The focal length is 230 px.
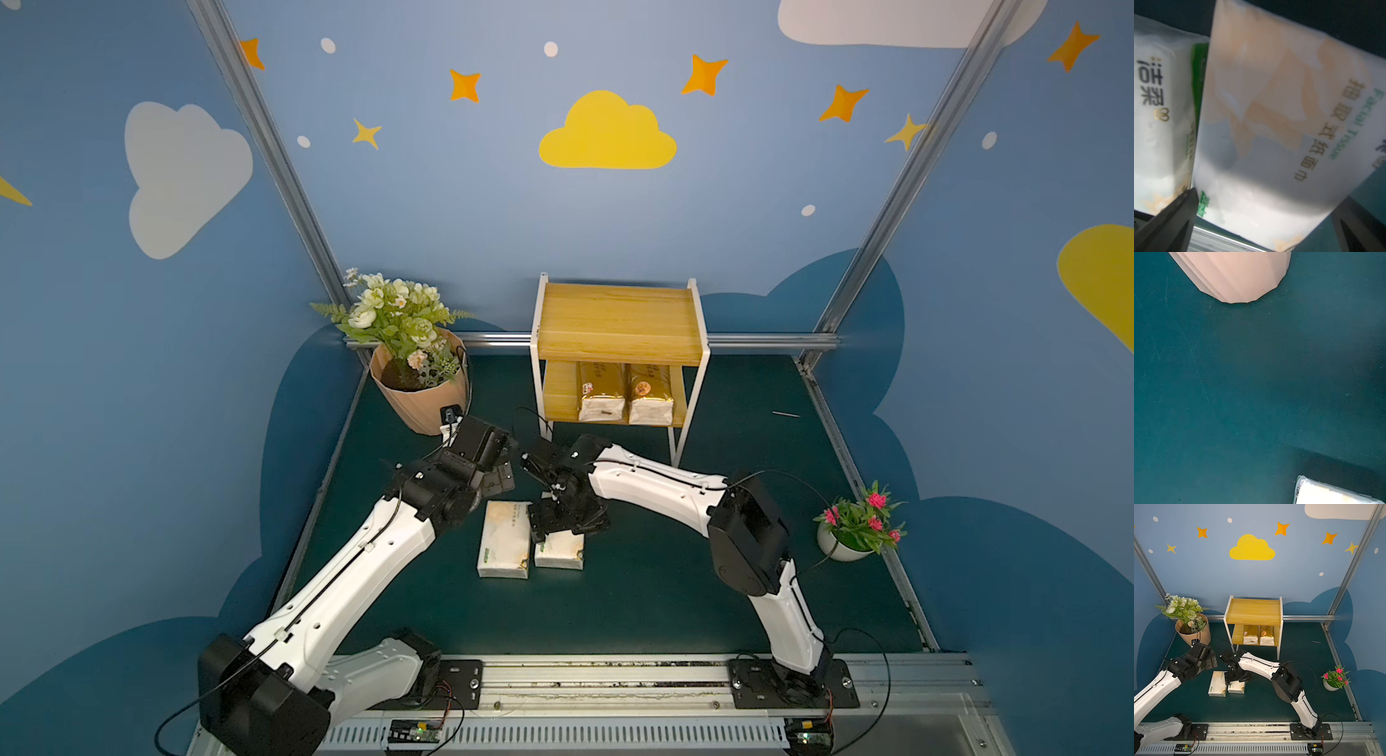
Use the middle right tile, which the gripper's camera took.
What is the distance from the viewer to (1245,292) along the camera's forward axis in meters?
0.296

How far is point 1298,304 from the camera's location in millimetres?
318

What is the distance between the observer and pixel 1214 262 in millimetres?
239

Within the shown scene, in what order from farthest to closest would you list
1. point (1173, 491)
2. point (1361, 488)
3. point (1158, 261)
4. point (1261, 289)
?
point (1158, 261) > point (1261, 289) > point (1173, 491) > point (1361, 488)

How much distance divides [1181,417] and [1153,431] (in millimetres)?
35

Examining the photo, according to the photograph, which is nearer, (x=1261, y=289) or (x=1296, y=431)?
(x=1296, y=431)

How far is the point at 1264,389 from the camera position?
294 mm

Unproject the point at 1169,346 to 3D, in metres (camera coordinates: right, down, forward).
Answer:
(-0.114, -0.038, 0.324)

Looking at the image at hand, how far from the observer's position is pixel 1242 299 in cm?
31.2

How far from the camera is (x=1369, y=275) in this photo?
0.318 meters

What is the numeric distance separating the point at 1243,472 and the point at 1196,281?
0.225m

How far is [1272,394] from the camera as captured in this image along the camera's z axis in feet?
0.954

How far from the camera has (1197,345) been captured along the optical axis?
320mm

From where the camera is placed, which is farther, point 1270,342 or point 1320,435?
point 1270,342

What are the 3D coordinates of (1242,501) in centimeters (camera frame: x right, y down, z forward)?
(-1.7, 13.1, 26.4)

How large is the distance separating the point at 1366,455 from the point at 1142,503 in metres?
0.260

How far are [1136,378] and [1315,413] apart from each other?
0.748 feet

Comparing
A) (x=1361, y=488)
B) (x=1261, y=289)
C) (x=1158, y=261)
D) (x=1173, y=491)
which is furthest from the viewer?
(x=1158, y=261)

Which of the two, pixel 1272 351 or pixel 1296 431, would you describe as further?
pixel 1272 351

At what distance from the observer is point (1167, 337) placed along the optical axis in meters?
0.328

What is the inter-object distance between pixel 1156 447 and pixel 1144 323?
6.07 inches

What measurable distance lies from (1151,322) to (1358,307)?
0.924 ft

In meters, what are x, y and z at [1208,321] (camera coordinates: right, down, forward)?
(-0.066, -0.071, 0.327)
